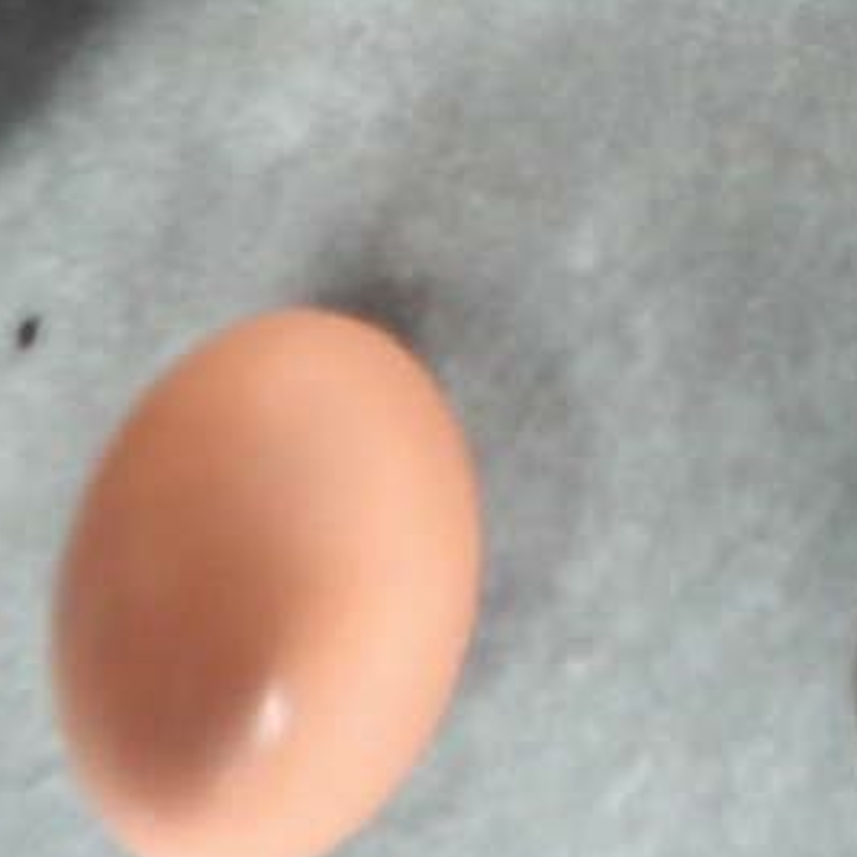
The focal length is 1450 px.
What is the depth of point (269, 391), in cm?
14.2
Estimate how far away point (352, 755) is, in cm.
14.2
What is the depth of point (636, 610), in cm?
16.7
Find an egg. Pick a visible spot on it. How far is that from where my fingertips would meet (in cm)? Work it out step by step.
Where the fingertips would meet: pixel (385, 629), depth ≈ 13.4 cm
Egg: pixel (269, 597), depth ≈ 13.8 cm
Forward = object depth − fingertip depth = 13.8 − 13.4 = 0.4 cm
Right of the fingertips ≈ -1.1 cm
Down from the fingertips ≈ -0.2 cm
Total distance = √(forward² + right² + down²) = √(0.4² + (-1.1)² + (-0.2)²) = 1.2 cm
